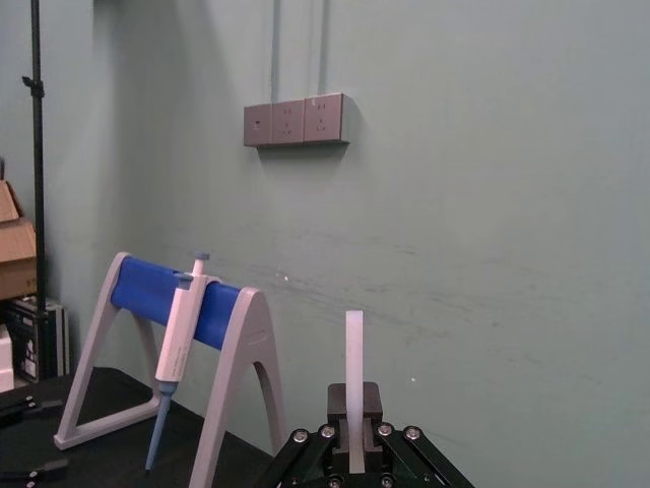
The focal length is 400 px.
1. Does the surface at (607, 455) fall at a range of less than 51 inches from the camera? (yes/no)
Yes.
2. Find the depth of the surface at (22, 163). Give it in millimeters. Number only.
1730
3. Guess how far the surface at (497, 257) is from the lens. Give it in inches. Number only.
24.7
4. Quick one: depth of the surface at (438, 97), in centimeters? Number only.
66.4
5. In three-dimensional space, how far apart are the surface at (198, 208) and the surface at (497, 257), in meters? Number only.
0.745
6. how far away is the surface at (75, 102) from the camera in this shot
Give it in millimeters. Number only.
1405
